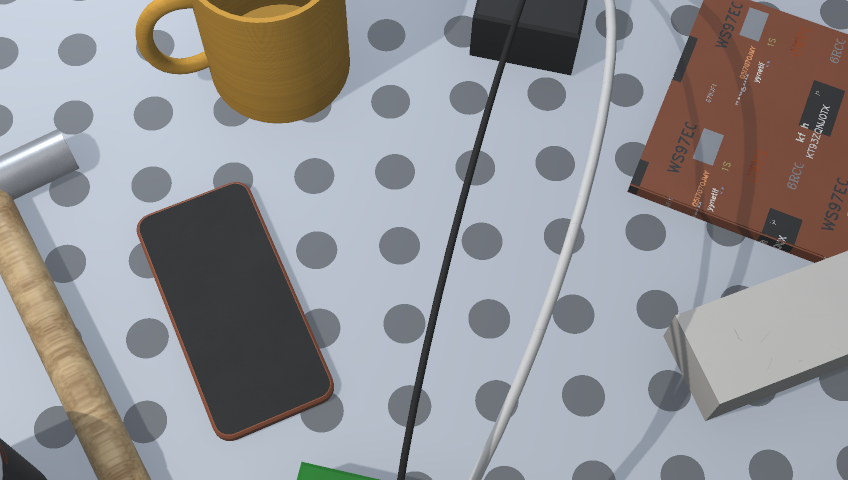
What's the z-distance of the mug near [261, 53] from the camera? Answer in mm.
approximately 690 mm
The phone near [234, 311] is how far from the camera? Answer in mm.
approximately 705 mm
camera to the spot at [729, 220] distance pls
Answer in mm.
approximately 731 mm
